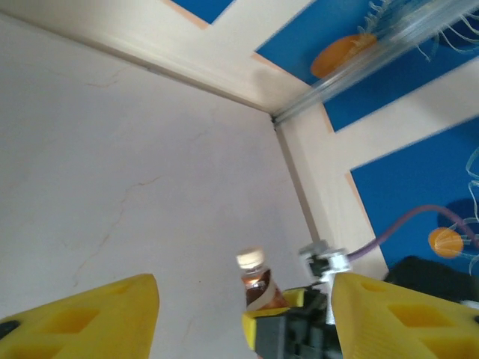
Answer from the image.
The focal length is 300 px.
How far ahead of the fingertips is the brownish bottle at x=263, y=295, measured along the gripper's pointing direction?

roughly 185 millimetres

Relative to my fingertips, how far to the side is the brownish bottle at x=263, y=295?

right: 25 millimetres

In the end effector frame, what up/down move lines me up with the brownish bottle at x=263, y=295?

down: 203 millimetres

